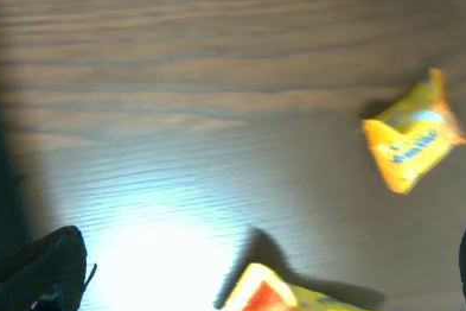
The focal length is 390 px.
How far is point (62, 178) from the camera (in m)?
0.27
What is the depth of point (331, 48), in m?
0.29
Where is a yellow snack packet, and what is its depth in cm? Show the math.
Position in the image: (414, 133)
Endpoints: (377, 163), (449, 107)
Apparent size = sqrt((449 - 377)^2 + (163 - 107)^2) = 91 px
Actual size: about 6.5 cm
Depth = focal length * actual size / apparent size = 390 * 6.5 / 91 = 27.9 cm
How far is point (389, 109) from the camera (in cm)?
29.2
